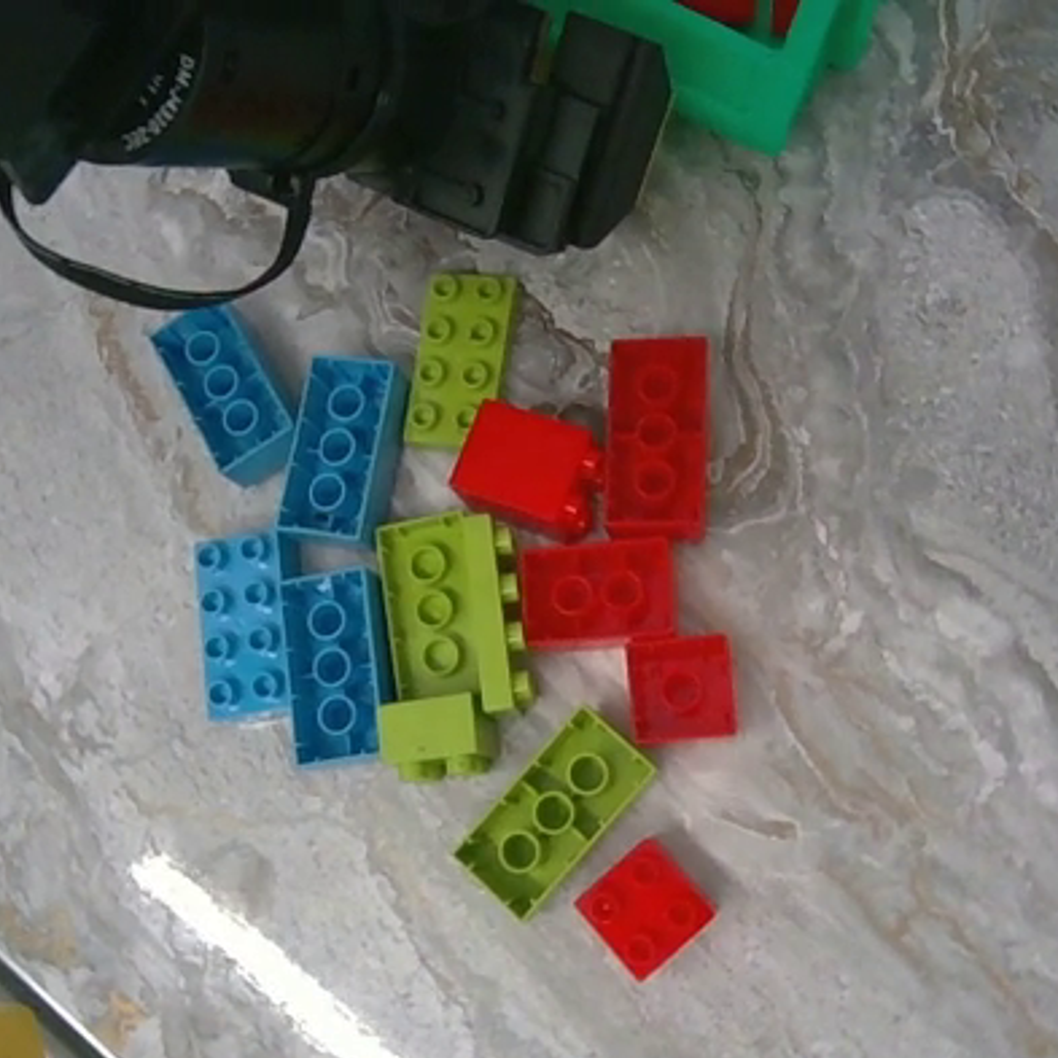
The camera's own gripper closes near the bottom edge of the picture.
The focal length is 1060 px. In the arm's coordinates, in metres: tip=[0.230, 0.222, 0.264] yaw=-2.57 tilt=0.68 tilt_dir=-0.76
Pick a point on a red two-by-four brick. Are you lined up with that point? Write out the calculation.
Red two-by-four brick: pixel (642, 908)
Going straight down, the gripper lands at: (707, 922)
Error right in the picture: about -0.019 m
Error up in the picture: about 0.004 m
Picture right, in the arm's axes = (cos(yaw), sin(yaw)) = (cos(-2.57), sin(-2.57)) = (-0.841, -0.541)
Picture up, in the arm's axes = (-sin(yaw), cos(yaw)) = (0.541, -0.841)
Move = error right * picture right + error up * picture up = -0.019 * (-0.841, -0.541) + 0.004 * (0.541, -0.841) = (0.018, 0.007) m
New position = tip + move = (0.230, 0.222) + (0.018, 0.007) = (0.248, 0.229) m
Distance to move = sqrt(0.018^2 + 0.007^2) = 0.019 m
Lined up (within 0.02 m)? 0.019 < 0.02, so yes
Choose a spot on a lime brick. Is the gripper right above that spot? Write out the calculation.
Lime brick: pixel (437, 738)
Going straight down, the gripper lands at: (707, 922)
Error right in the picture: about -0.080 m
Error up in the picture: about 0.056 m
Picture right, in the arm's axes = (cos(yaw), sin(yaw)) = (cos(-2.57), sin(-2.57)) = (-0.841, -0.541)
Picture up, in the arm's axes = (-sin(yaw), cos(yaw)) = (0.541, -0.841)
Move = error right * picture right + error up * picture up = -0.080 * (-0.841, -0.541) + 0.056 * (0.541, -0.841) = (0.098, -0.004) m
New position = tip + move = (0.230, 0.222) + (0.098, -0.004) = (0.328, 0.218) m
Distance to move = sqrt(0.098^2 + (-0.004)^2) = 0.098 m
Lined up (within 0.02 m)? 0.098 >= 0.02, so no
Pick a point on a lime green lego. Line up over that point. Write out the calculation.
Lime green lego: pixel (588, 773)
Going straight down, the gripper lands at: (707, 922)
Error right in the picture: about -0.036 m
Error up in the picture: about 0.046 m
Picture right, in the arm's axes = (cos(yaw), sin(yaw)) = (cos(-2.57), sin(-2.57)) = (-0.841, -0.541)
Picture up, in the arm's axes = (-sin(yaw), cos(yaw)) = (0.541, -0.841)
Move = error right * picture right + error up * picture up = -0.036 * (-0.841, -0.541) + 0.046 * (0.541, -0.841) = (0.055, -0.019) m
New position = tip + move = (0.230, 0.222) + (0.055, -0.019) = (0.285, 0.203) m
Distance to move = sqrt(0.055^2 + (-0.019)^2) = 0.058 m
Already lined up (within 0.02 m)? 0.058 >= 0.02, so no
